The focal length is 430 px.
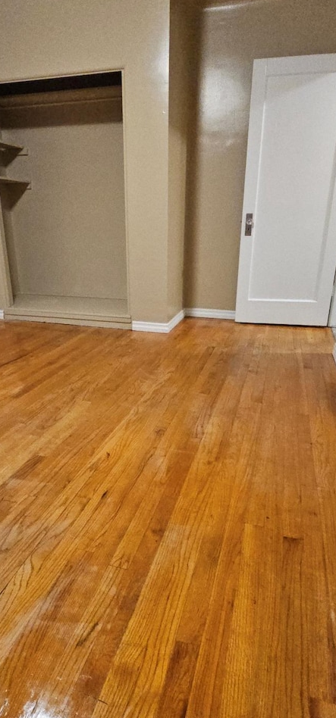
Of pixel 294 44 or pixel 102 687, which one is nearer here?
pixel 102 687

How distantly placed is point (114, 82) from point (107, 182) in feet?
2.64

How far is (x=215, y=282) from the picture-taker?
13.4 feet

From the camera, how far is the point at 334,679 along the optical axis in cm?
91

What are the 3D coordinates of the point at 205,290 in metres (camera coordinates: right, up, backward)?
(0.35, 0.64, -4.13)

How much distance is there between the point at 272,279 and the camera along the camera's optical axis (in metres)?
3.82

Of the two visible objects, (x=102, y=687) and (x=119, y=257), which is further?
(x=119, y=257)

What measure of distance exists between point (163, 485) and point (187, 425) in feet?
1.68

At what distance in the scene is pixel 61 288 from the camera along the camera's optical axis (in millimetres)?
4670

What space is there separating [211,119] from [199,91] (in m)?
0.24

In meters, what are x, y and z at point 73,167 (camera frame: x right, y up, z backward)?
(-0.94, 1.88, -4.28)

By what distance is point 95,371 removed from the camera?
274 cm

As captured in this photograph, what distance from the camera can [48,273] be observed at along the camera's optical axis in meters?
4.66

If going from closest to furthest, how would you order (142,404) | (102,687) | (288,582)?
(102,687) < (288,582) < (142,404)

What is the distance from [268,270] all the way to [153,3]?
206cm

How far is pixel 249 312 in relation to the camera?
3934mm

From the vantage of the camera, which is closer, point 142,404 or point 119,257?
point 142,404

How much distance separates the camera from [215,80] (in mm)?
3687

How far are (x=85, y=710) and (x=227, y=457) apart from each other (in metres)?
1.09

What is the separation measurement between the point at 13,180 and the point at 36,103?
75 cm

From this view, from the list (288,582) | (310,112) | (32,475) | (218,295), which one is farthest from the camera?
(218,295)

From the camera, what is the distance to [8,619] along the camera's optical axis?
3.36ft

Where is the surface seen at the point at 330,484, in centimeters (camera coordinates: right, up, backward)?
(61, -48, -163)
